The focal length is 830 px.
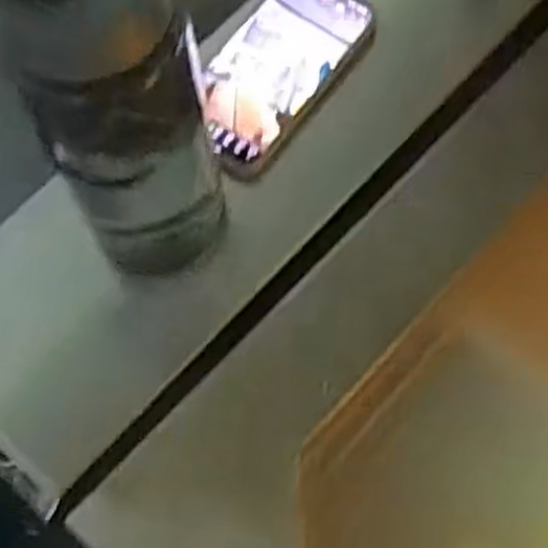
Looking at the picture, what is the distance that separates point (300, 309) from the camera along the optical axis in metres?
0.516

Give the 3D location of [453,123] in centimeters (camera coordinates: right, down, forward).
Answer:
(12.3, -10.2, 57.7)

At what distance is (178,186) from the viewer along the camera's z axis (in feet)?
1.585

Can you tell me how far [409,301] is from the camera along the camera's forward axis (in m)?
0.524

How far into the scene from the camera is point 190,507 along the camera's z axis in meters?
0.475

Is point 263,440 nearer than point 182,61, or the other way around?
point 182,61

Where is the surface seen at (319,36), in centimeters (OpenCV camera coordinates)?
(3.2, -16.7, 60.3)

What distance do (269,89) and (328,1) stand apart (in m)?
0.085

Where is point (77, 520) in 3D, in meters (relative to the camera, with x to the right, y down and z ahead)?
(-0.111, 0.140, 0.467)

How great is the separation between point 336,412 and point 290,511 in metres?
0.066

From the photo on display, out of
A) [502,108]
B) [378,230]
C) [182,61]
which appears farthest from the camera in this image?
[502,108]

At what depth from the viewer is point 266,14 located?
61.7 centimetres

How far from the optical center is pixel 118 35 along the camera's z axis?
364mm

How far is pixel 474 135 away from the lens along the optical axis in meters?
0.574

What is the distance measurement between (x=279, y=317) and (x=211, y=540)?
13.9cm

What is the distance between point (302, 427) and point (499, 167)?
23.3cm

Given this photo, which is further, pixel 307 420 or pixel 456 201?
pixel 456 201

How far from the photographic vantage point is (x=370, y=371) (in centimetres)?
51.5

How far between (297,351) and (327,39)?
0.764 ft

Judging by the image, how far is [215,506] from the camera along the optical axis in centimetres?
47.8

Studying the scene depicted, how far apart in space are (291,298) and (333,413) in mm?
76

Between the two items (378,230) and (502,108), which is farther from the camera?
(502,108)

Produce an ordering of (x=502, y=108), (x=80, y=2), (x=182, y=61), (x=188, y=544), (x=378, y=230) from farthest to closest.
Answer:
1. (x=502, y=108)
2. (x=378, y=230)
3. (x=188, y=544)
4. (x=182, y=61)
5. (x=80, y=2)
